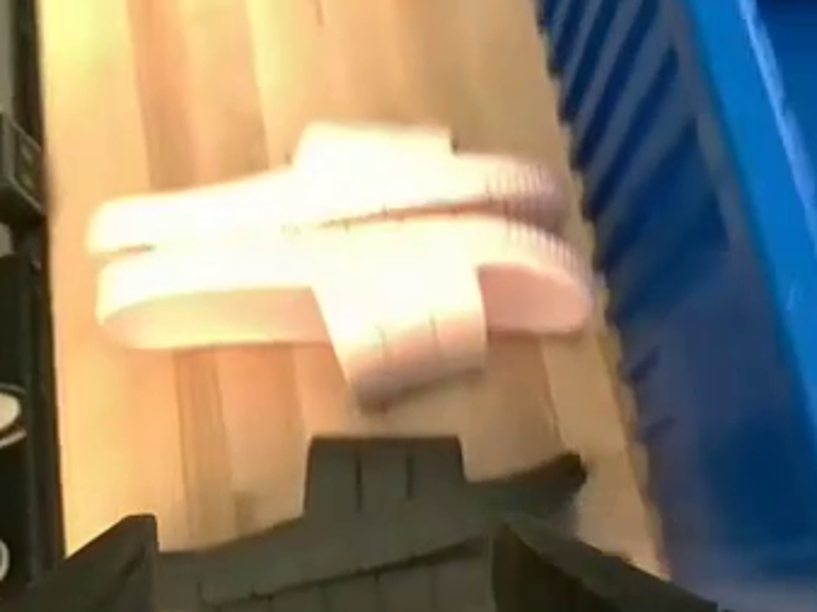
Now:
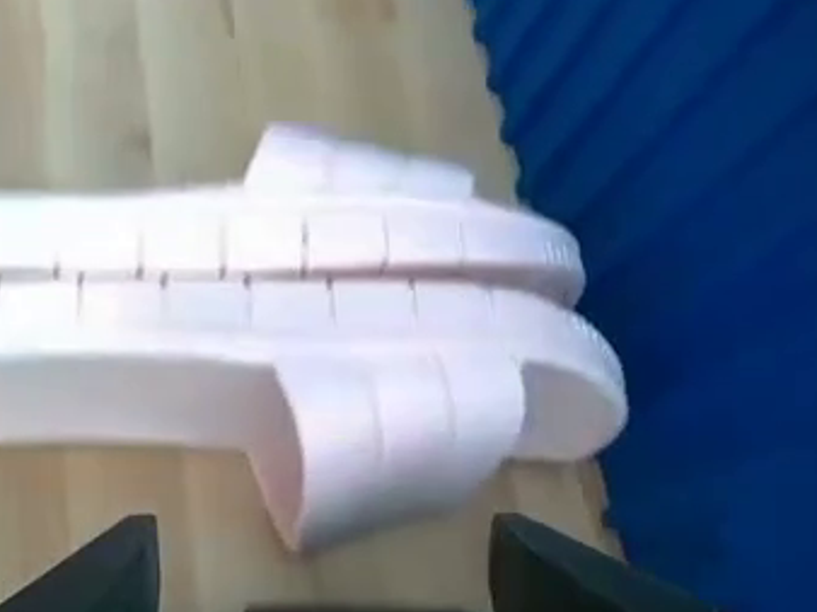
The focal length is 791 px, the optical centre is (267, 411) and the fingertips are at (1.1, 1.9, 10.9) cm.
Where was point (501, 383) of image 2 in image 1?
[462, 282]
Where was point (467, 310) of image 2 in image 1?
[437, 234]
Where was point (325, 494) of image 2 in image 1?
[357, 369]
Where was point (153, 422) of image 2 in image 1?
[261, 328]
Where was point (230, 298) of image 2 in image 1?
[285, 245]
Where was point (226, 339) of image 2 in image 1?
[281, 273]
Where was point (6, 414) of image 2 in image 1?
[172, 331]
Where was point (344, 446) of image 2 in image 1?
[360, 336]
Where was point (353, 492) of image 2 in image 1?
[376, 366]
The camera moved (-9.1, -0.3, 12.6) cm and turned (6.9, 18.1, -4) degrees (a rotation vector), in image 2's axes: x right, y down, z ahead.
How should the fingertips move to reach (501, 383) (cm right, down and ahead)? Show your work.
Match in image 1: (462, 282)
Lens distortion: small
Without the rotation = (462, 282) rotated by (-6.9, -18.1, 4) degrees = (212, 386)
Shift in x = 212 − 501 = -289 px
Pixels from centre = 212 − 267 = -55 px
Depth = (focal length × move right − pixels from centre × move ahead) ÷ shift = (791 × (-9.1) − (-55) × 12.6) ÷ (-289) = (-7198.1 − (-693)) ÷ (-289) = -6505.1 ÷ (-289) = 22.5 cm
Right of the camera = (x − centre x) × depth ÷ focal length = (501 − 267) × 22.5 ÷ 791 = 6.7 cm
Down from the camera = (y − centre y) × depth ÷ focal length = (383 − 411) × 22.5 ÷ 791 = -0.8 cm
Offset = (right, down, depth) − fingertips = (6.7, -0.8, 22.5) − (1.1, 1.9, 10.9) = (5.6, -2.7, 11.6) cm
Between the fingers? no
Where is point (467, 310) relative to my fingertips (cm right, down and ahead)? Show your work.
Match in image 1: (437, 234)
Lens distortion: small
Without the rotation = (437, 234) rotated by (-6.9, -18.1, 4) degrees = (192, 338)
Shift in x = 192 − 467 = -275 px
Pixels from centre = 192 − 267 = -75 px
Depth = (focal length × move right − pixels from centre × move ahead) ÷ shift = (791 × (-9.1) − (-75) × 12.6) ÷ (-275) = (-7198.1 − (-945)) ÷ (-275) = -6253.1 ÷ (-275) = 22.7 cm
Right of the camera = (x − centre x) × depth ÷ focal length = (467 − 267) × 22.7 ÷ 791 = 5.7 cm
Down from the camera = (y − centre y) × depth ÷ focal length = (310 − 411) × 22.7 ÷ 791 = -2.9 cm
Offset = (right, down, depth) − fingertips = (5.7, -2.9, 22.7) − (1.1, 1.9, 10.9) = (4.6, -4.8, 11.8) cm
Between the fingers? no
